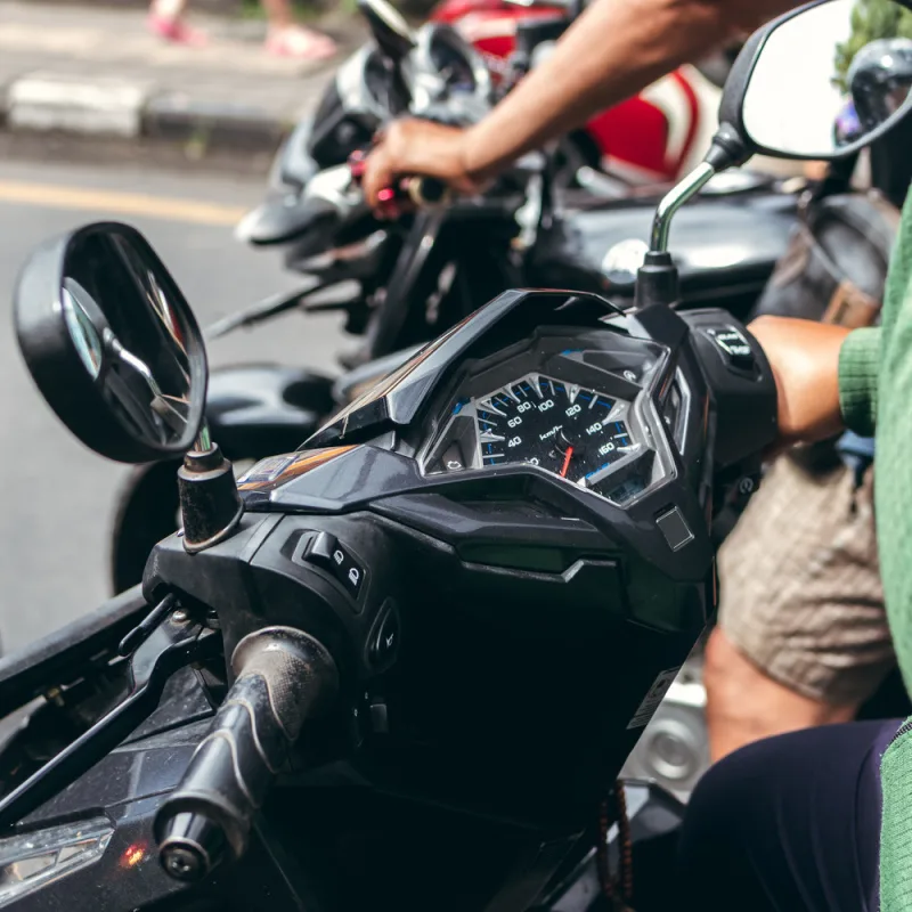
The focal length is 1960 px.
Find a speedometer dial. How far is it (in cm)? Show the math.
Position in the image: (553, 428)
Edges: (475, 417), (630, 438)
Size in the image = sqrt((630 - 475)**2 + (438 - 417)**2) = 156 px
True size ~ 8.9 cm
Depth = focal length * true size / size in the image = 1960 * 8.9 / 156 = 111.8 cm
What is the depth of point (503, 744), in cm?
108.5
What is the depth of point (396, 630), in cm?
103.2
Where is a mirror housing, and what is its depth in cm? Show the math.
Position in the image: (112, 343)
Edges: (62, 236), (167, 455)
Size in the image = sqrt((167 - 62)**2 + (455 - 236)**2) = 243 px
True size ~ 12.4 cm
Depth = focal length * true size / size in the image = 1960 * 12.4 / 243 = 100.0 cm
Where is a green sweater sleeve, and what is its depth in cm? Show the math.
Position in the image: (860, 380)
Edges: (858, 434), (861, 330)
Size in the image = sqrt((861 - 858)**2 + (434 - 330)**2) = 104 px
True size ~ 6.8 cm
Depth = focal length * true size / size in the image = 1960 * 6.8 / 104 = 128.2 cm
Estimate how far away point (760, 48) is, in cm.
128.7
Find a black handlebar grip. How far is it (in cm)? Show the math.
Position in the image: (242, 750)
Edges: (176, 878), (306, 634)
Size in the image = sqrt((306 - 176)**2 + (878 - 634)**2) = 276 px
True size ~ 13.0 cm
Depth = focal length * true size / size in the image = 1960 * 13.0 / 276 = 92.3 cm
